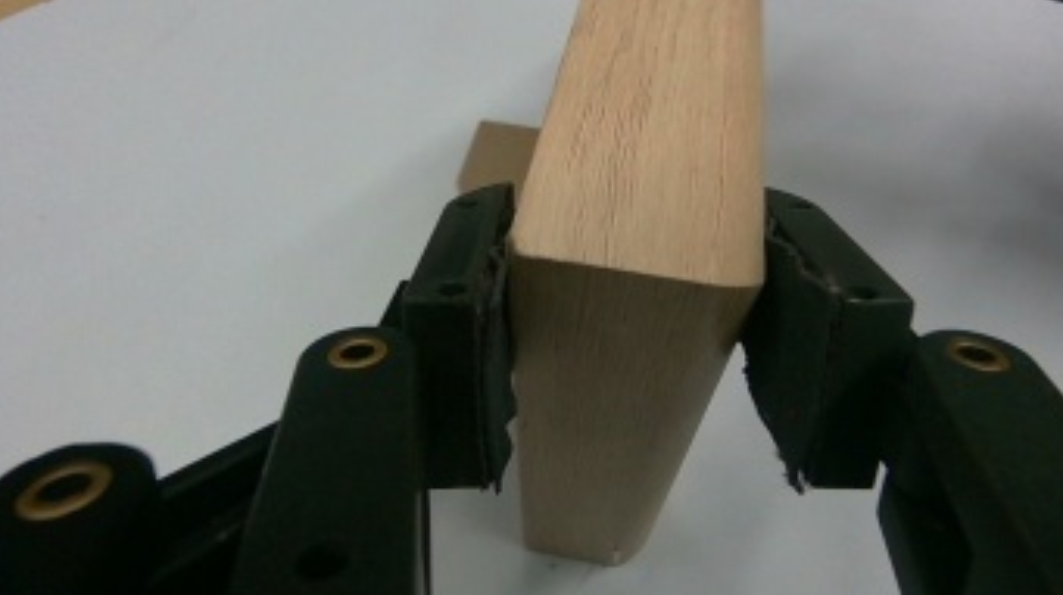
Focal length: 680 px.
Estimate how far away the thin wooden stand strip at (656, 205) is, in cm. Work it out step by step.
True size ~ 2.8 cm
Edges: (522, 205), (762, 205)
Size in the image = 762 - 522 = 240 px
Depth = focal length * true size / size in the image = 680 * 2.8 / 240 = 7.9 cm
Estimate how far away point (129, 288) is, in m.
0.222
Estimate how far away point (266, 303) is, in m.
0.218
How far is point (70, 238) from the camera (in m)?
0.236
